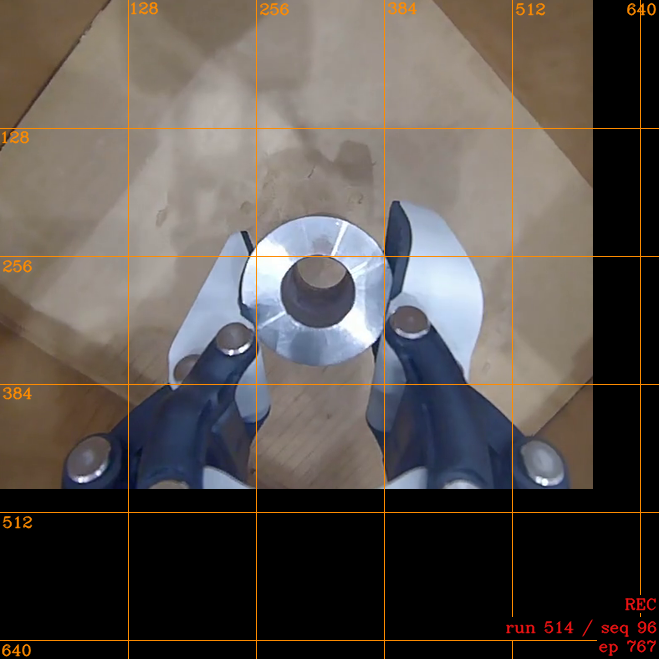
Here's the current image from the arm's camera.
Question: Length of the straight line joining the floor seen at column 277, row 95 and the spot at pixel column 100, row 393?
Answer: approx. 0.150 metres

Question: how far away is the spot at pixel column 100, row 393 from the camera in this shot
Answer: approx. 0.191 metres

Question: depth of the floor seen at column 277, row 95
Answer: approx. 0.164 metres

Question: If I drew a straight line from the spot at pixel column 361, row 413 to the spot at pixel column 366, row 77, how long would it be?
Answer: approx. 0.160 metres

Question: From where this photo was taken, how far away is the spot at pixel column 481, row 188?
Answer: approx. 0.177 metres

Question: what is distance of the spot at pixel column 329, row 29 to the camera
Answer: approx. 0.157 metres

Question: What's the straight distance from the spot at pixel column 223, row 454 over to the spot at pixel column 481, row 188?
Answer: approx. 0.152 metres

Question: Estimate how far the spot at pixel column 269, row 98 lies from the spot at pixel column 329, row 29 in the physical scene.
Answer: approx. 0.037 metres

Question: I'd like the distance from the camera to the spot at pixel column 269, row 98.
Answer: approx. 0.164 metres

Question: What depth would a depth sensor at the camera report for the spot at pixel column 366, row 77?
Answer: approx. 0.162 metres

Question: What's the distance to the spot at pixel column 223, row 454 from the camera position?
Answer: approx. 0.080 metres

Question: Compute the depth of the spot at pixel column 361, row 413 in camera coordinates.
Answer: approx. 0.207 metres

